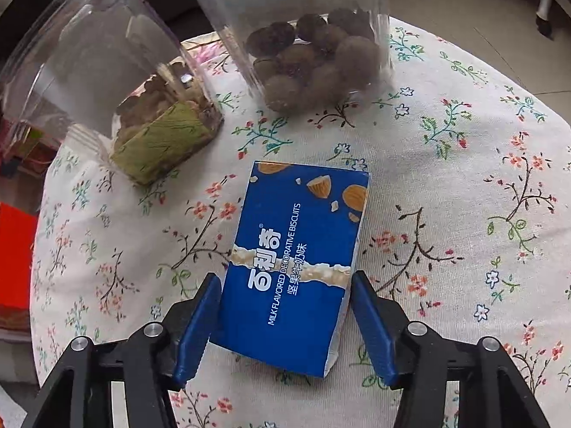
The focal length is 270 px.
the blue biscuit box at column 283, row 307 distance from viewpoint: 106 mm
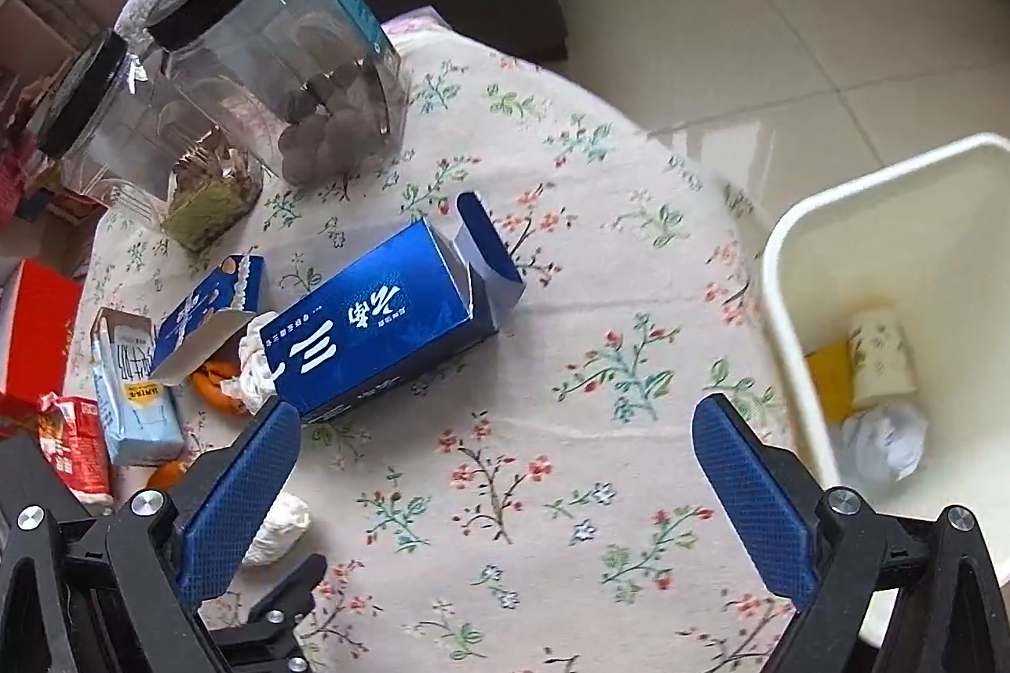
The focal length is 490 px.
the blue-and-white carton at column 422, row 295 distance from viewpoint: 200 mm
